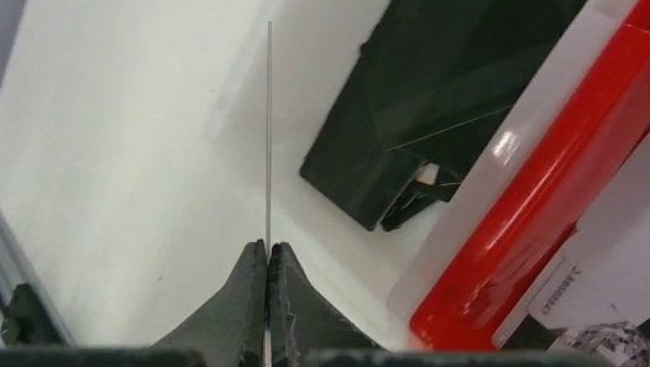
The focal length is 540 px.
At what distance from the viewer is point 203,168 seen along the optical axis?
1.123 feet

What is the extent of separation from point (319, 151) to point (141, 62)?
19.1 cm

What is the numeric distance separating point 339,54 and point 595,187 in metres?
0.12

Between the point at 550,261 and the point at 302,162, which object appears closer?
the point at 550,261

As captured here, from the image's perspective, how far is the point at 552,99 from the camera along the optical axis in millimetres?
151

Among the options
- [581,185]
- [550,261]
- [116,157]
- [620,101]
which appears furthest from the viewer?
[116,157]

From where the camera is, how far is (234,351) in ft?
0.24

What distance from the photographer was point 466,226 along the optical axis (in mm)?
164

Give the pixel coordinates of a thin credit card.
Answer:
[268, 129]

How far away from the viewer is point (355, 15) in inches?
9.58

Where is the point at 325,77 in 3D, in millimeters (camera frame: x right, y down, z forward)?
(0, -50, 254)

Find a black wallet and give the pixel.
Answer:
[445, 79]

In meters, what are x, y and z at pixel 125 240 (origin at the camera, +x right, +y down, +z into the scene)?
(-0.151, 0.043, 0.390)

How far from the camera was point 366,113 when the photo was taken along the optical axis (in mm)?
254

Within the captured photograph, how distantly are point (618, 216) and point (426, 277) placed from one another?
7.5cm

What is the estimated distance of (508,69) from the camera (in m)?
0.22

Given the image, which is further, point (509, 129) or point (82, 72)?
point (82, 72)

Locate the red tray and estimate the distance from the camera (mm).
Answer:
[544,197], 152 mm

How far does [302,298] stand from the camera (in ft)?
0.33

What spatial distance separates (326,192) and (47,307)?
1.073 ft
